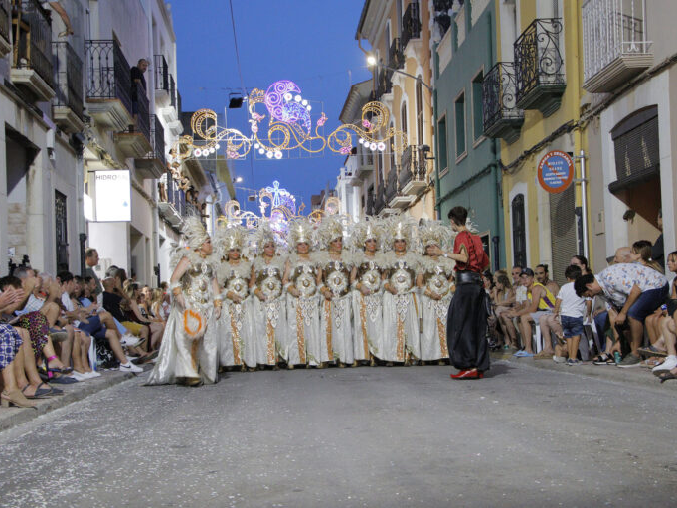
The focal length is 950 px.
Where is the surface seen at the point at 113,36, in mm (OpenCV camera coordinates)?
(-5951, -5767, 25268)

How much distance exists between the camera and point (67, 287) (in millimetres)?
14320

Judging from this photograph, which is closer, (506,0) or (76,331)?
(76,331)

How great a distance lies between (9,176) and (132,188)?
1036cm

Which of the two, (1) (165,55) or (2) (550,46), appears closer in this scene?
(2) (550,46)

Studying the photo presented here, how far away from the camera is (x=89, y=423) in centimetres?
822

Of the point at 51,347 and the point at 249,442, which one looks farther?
the point at 51,347

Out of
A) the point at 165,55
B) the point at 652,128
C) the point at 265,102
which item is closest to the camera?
the point at 652,128

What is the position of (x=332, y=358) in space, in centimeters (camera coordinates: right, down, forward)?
(-9, 160, 1453)

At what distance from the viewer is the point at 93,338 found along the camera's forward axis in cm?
1453

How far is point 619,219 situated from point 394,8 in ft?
78.6

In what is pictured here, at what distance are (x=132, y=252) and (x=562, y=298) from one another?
1971 centimetres

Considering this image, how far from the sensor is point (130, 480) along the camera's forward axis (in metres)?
5.33

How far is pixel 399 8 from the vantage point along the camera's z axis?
3597 cm

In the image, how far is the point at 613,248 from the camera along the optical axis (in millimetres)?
15808

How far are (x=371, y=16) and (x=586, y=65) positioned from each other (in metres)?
28.3

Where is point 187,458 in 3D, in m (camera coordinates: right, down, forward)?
(-0.94, 1.28, 5.94)

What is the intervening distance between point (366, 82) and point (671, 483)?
153ft

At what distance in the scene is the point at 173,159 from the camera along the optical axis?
118 ft

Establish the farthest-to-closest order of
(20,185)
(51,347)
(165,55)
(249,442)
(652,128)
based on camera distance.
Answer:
(165,55) > (20,185) > (652,128) > (51,347) > (249,442)

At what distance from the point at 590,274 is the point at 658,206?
122 inches

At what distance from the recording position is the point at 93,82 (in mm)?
22782

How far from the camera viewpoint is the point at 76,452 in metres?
6.50
